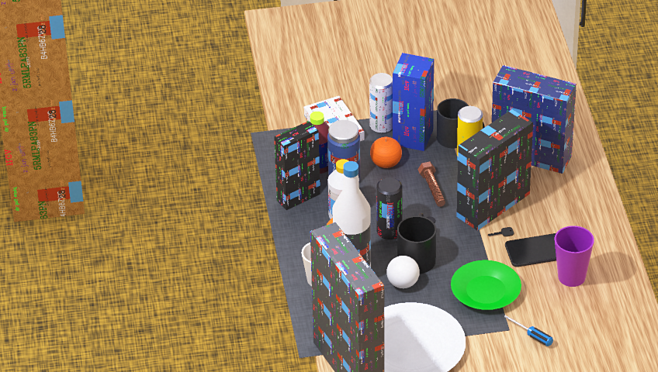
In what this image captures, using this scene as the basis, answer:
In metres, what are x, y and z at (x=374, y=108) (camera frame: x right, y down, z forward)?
(0.098, -0.167, 5.566)

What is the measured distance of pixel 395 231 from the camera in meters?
5.347

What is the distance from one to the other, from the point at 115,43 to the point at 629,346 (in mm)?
2540

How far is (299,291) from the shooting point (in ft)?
17.251

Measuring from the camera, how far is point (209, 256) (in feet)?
21.671

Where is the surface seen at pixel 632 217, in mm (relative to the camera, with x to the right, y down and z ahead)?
(789, 82, 6685)

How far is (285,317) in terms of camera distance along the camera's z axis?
643.9cm

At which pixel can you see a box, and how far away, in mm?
[413,101], 5478 mm

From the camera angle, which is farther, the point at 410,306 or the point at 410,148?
the point at 410,148

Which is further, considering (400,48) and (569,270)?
(400,48)

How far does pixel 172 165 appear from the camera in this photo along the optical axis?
6863mm

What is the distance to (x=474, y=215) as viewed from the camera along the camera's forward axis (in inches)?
210.98

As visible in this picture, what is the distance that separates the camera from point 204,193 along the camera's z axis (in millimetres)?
6780

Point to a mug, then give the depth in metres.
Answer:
[417,241], 5.331 metres

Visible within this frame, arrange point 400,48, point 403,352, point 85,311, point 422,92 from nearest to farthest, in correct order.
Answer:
point 403,352 < point 422,92 < point 400,48 < point 85,311

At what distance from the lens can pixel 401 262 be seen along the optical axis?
522.0cm

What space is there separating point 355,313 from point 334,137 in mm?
633

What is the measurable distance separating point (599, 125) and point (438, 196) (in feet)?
5.307

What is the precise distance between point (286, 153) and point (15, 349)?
1.334 meters
